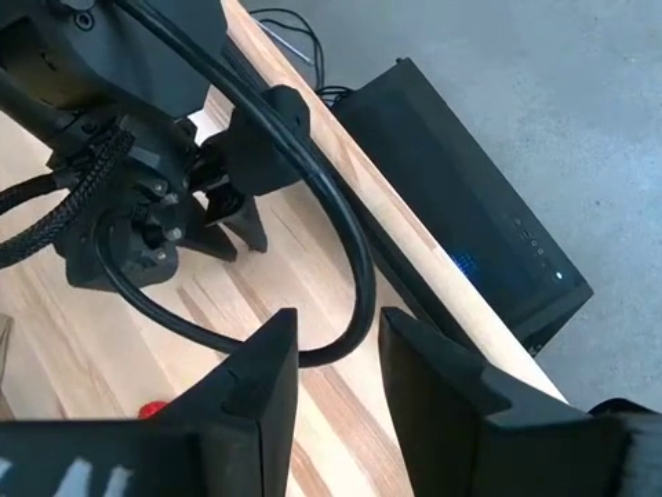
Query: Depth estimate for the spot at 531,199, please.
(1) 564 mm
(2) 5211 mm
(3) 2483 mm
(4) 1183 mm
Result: 4
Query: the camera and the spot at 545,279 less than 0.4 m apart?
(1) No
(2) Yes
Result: 1
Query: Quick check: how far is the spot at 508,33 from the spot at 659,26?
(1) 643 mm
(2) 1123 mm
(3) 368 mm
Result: 3
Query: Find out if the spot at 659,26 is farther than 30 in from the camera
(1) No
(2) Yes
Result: 2
